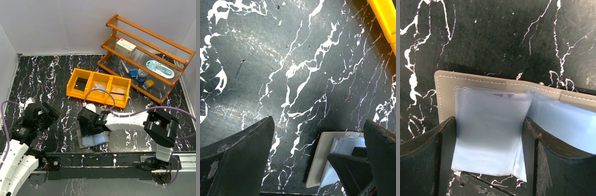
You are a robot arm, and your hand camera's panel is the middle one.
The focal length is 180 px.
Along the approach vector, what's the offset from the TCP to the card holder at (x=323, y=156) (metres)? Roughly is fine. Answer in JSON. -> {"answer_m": 0.04}
